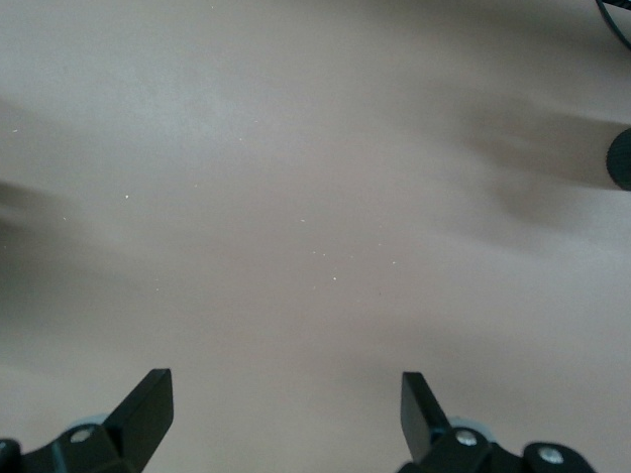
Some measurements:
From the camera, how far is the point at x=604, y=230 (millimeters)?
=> 582
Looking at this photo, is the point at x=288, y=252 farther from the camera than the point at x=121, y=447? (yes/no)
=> Yes.
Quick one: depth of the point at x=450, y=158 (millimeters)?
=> 574
